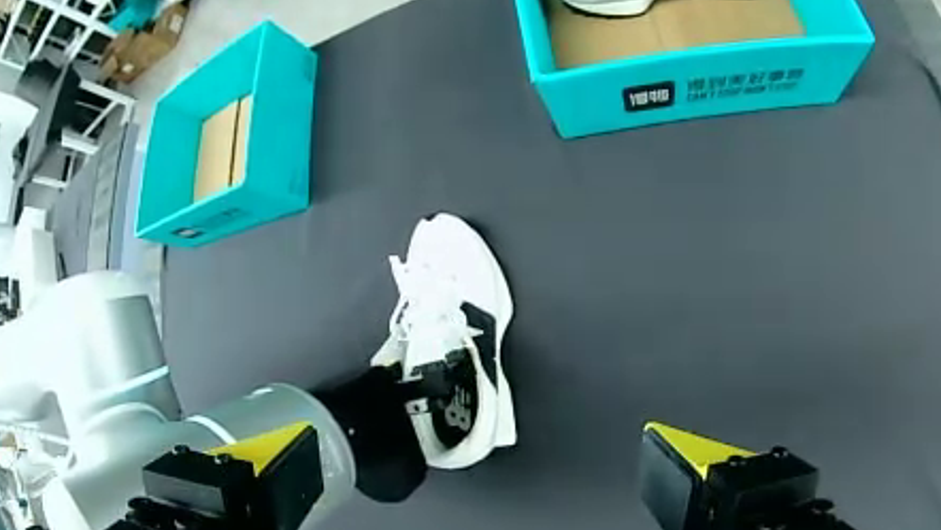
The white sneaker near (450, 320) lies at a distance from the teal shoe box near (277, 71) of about 48.2 centimeters.
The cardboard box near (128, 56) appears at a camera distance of 247.0 centimeters.
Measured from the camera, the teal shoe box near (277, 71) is 60.4 centimeters away.
